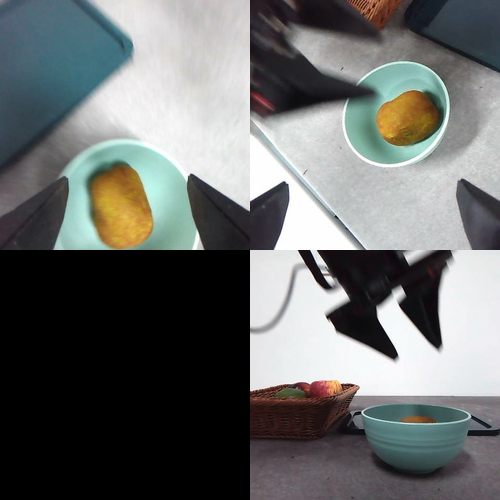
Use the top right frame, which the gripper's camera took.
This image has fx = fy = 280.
1. Determine whether the brown-orange fruit near (408,117) is within 0.15 m of the end-effector fingertips. Return a boolean.
False
